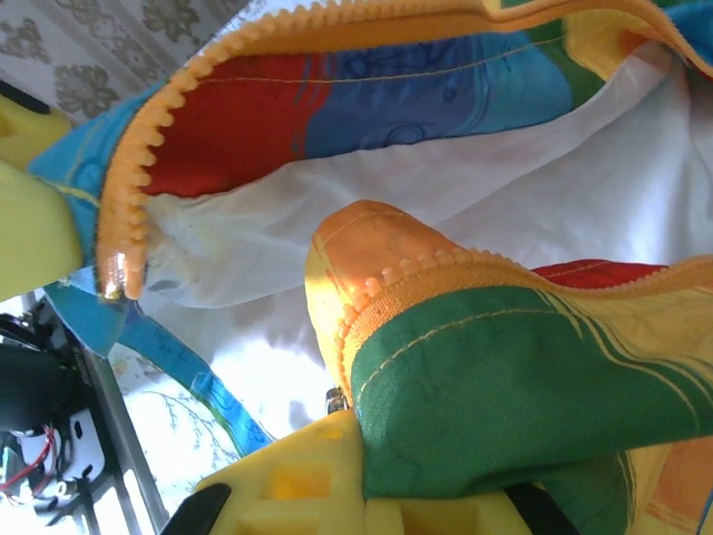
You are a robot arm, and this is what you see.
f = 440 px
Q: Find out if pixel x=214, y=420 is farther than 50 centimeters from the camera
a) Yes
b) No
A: b) No
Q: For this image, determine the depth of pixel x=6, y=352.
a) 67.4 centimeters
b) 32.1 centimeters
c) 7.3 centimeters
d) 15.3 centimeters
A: b) 32.1 centimeters
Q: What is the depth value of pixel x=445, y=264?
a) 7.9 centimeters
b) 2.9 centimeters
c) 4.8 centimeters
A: a) 7.9 centimeters
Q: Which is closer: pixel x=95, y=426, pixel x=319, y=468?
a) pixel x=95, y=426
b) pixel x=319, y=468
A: b) pixel x=319, y=468
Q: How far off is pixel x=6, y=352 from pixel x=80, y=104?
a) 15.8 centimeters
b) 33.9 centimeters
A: b) 33.9 centimeters
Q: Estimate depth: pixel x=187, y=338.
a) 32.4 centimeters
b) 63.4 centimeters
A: a) 32.4 centimeters
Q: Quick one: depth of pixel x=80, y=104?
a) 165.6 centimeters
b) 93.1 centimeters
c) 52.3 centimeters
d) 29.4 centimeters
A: c) 52.3 centimeters
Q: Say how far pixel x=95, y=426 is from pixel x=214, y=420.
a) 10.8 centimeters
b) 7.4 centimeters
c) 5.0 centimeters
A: a) 10.8 centimeters
